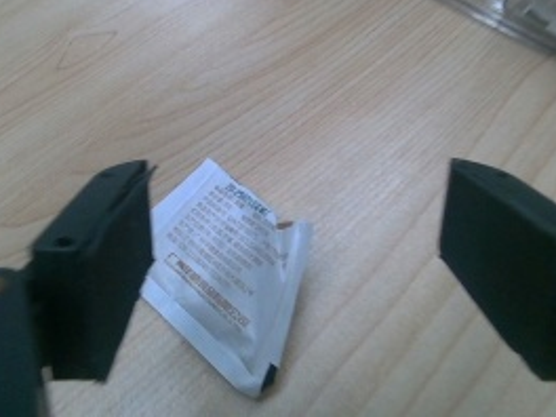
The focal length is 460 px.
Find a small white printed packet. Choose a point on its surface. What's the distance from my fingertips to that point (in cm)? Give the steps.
Where the fingertips would meet: at (290, 190), depth ~ 11.2 cm
Small white printed packet: at (228, 268), depth ~ 14.8 cm
Ahead = object depth - fingertip depth = 14.8 - 11.2 = 3.6 cm
Right of the fingertips ~ -1.7 cm
Down from the fingertips ~ 2.7 cm
Distance = sqrt(ahead**2 + right**2 + down**2) = sqrt(3.6**2 + (-1.7)**2 + 2.7**2) = 4.8 cm
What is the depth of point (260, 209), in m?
0.158
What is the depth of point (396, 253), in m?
0.147
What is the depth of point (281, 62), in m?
0.193
